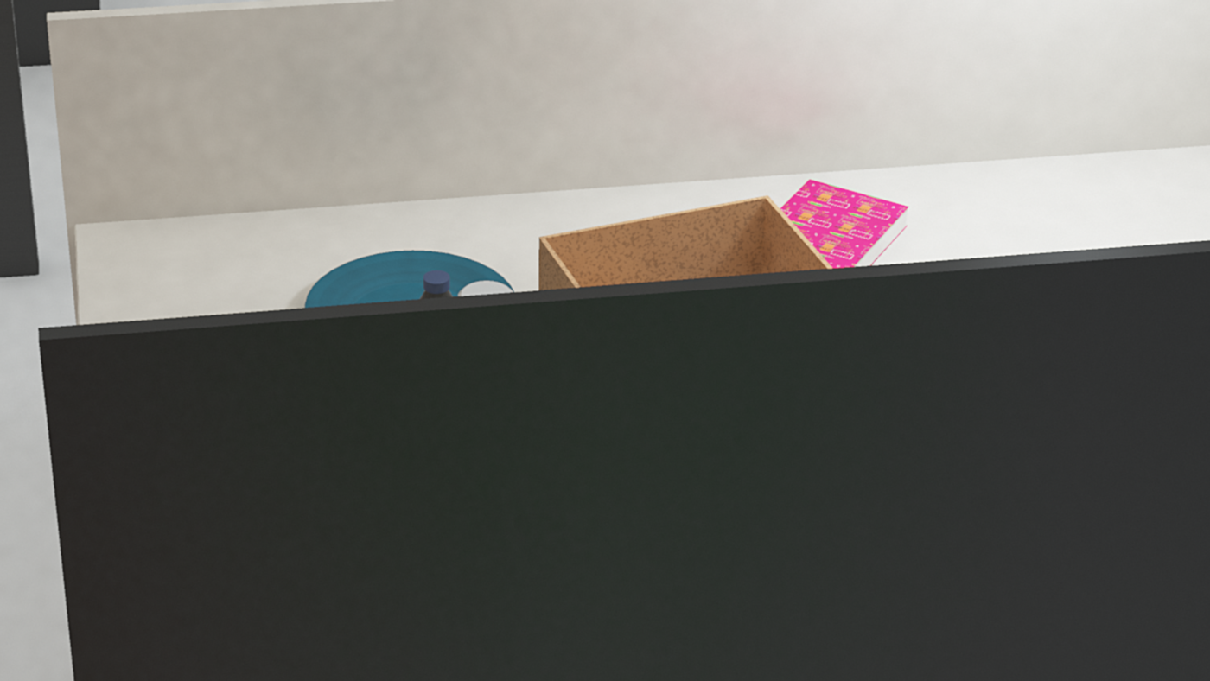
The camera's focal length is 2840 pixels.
**Tell me which of point (428,273) and point (127,458) sits nearer to the lens. Use a full sentence.**
Between point (428,273) and point (127,458), the lens is nearest to point (127,458).

**In this picture, how far from the camera is point (213,161)? Use a full sentence.**
The estimated depth of point (213,161) from the camera is 361 centimeters.

**Does point (491,313) or point (568,262) sit farther from the camera? Use a full sentence.**
Seen from the camera, of point (491,313) and point (568,262) the further one is point (568,262).

**please estimate depth for point (758,582)
Use a full sentence.**
Along the camera's viewing axis, point (758,582) is 272 centimeters out.

**From point (409,494), how far is point (428,273)? Use a full sentence.**
distance from point (409,494) to point (428,273) is roughly 67 centimeters

**Give the depth of point (409,494) relative to the camera. Use a full sentence.**
Point (409,494) has a depth from the camera of 259 centimeters.

